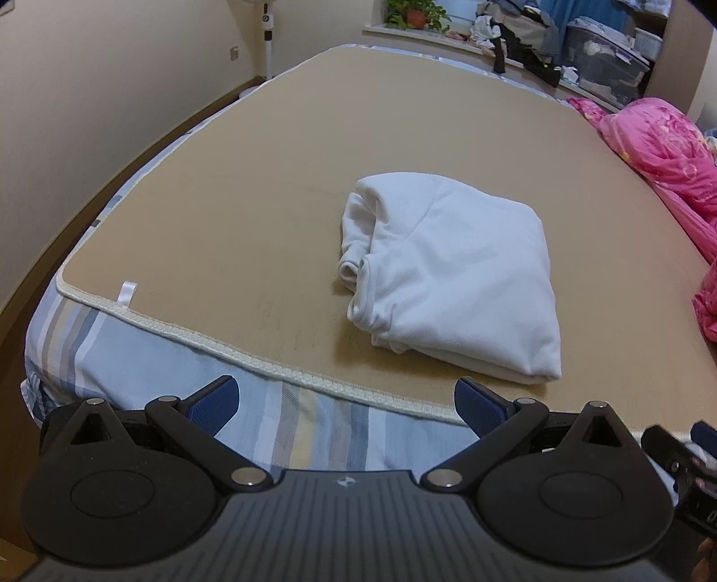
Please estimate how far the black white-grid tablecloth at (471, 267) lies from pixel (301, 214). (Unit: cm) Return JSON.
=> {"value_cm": null}
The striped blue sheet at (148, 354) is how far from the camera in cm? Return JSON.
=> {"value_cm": 29.2}
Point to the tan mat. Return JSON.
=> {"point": [224, 215]}
